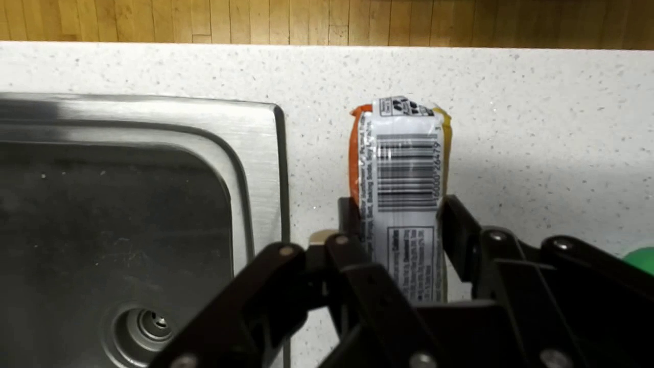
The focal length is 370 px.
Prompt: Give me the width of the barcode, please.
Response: 2.6 cm

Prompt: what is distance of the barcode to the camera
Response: 16.0 cm

